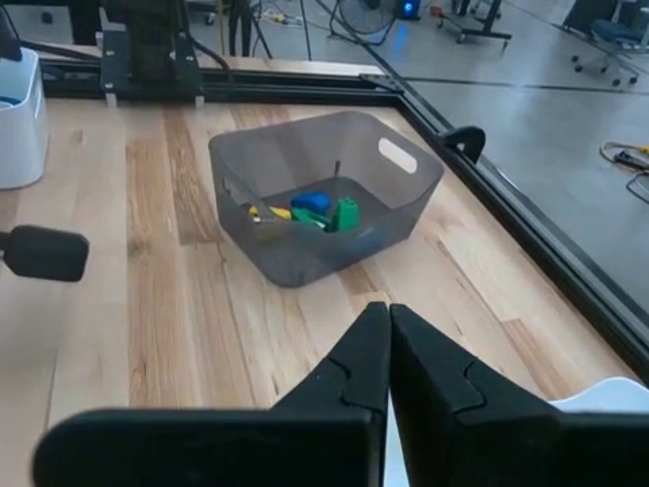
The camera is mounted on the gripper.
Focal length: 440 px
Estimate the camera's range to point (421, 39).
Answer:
4.34 meters
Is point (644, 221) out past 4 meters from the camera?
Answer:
No
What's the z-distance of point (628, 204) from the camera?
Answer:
2.51 meters
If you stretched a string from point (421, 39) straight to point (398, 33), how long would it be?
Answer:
0.24 meters
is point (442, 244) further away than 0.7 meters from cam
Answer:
No
